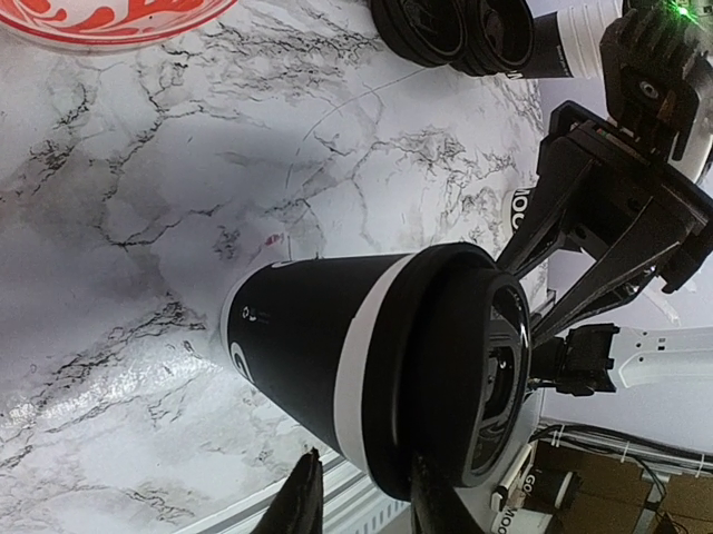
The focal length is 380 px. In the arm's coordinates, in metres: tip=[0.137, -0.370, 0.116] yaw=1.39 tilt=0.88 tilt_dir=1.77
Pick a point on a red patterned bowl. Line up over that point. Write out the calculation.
Red patterned bowl: at (100, 33)
Spot straight below the gripper: (367, 470)
Error right in the image: about -0.046 m
Error up in the image: about 0.142 m
Image right, in the arm's axes = (cos(yaw), sin(yaw)) = (cos(1.39), sin(1.39)) = (0.180, 0.984)
Image up, in the arm's axes = (-sin(yaw), cos(yaw)) = (-0.984, 0.180)
Move = error right * image right + error up * image up = -0.046 * (0.180, 0.984) + 0.142 * (-0.984, 0.180) = (-0.148, -0.020) m
Target = tip + move = (0.137, -0.370) + (-0.148, -0.020) = (-0.011, -0.390) m
Distance to move = sqrt((-0.148)^2 + (-0.020)^2) = 0.149 m
Lined up to begin with (within 0.02 m)? 0.149 >= 0.02, so no
